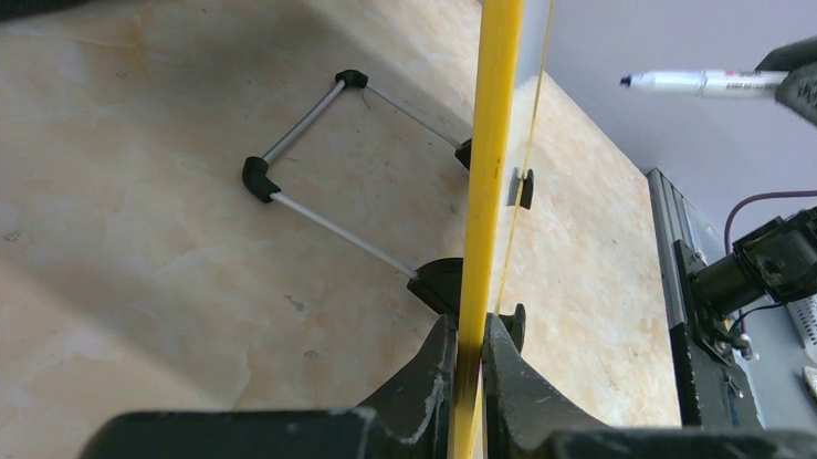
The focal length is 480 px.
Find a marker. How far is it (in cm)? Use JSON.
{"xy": [713, 83], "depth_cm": 18.6}
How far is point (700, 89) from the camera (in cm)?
18.7
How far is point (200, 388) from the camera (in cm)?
17.2
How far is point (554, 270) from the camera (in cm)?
39.7
